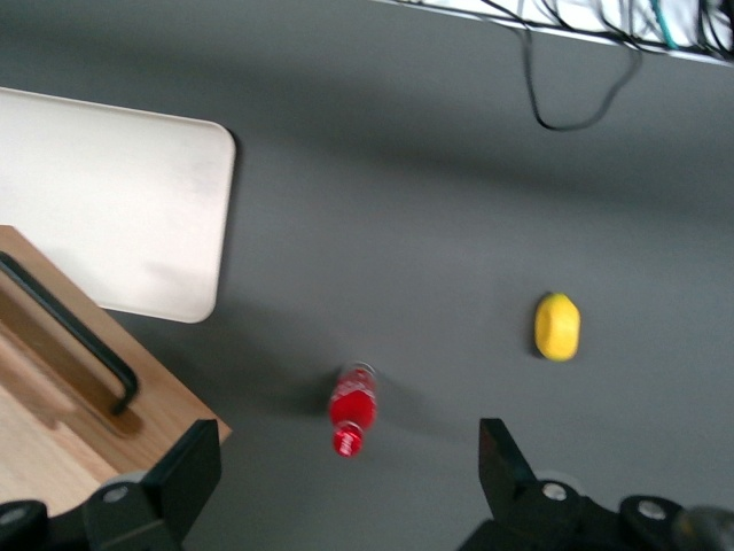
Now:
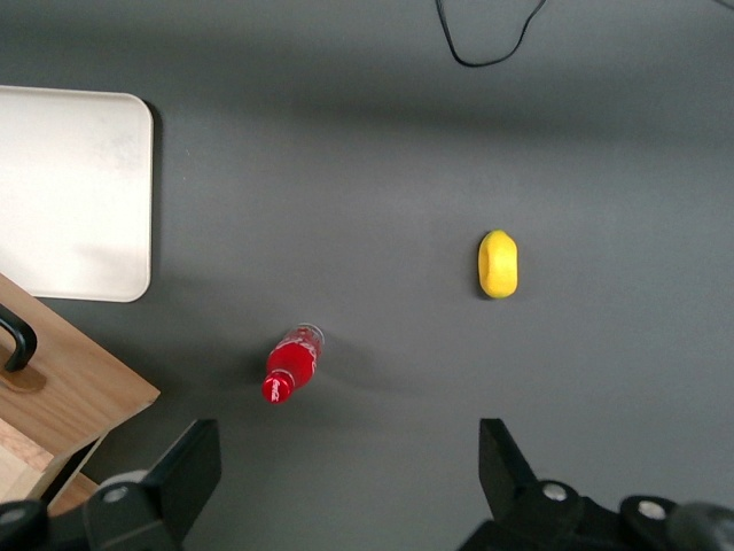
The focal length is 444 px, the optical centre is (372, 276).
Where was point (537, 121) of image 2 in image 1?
[610, 189]
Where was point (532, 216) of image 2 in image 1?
[595, 281]
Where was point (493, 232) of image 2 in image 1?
[555, 295]
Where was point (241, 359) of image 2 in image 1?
[293, 390]
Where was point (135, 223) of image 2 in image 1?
[206, 247]
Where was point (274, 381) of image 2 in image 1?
[345, 435]
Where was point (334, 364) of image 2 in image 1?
[384, 404]
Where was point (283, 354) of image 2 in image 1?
[350, 403]
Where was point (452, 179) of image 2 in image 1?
[520, 237]
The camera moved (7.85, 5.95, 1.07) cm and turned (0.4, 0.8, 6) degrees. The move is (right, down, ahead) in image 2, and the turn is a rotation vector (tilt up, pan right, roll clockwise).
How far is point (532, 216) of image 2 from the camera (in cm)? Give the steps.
Match in image 1: (595, 281)
Lens distortion: small
Without the rotation = (595, 281) rotated by (-0.4, -0.8, -6) degrees = (587, 261)
Shift in x = 587 - 532 = 55 px
Pixels from centre = 587 - 372 = 215 px
Depth = (focal length × move right - pixels from centre × move ahead) / shift = (444 × 7.85 - 215 × 1.07) / 55 = (3485.4 - 230.05) / 55 = 3255.35 / 55 = 59.2 cm
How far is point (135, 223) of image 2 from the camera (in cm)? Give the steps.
Match in image 1: (206, 247)
Lens distortion: small
Without the rotation = (206, 247) rotated by (-0.4, -0.8, -6) degrees = (197, 268)
Shift in x = 197 - 135 = 62 px
Pixels from centre = 197 - 372 = -175 px
Depth = (focal length × move right - pixels from centre × move ahead) / shift = (444 × 7.85 - (-175) × 1.07) / 62 = (3485.4 - (-187.25)) / 62 = 3672.65 / 62 = 59.2 cm
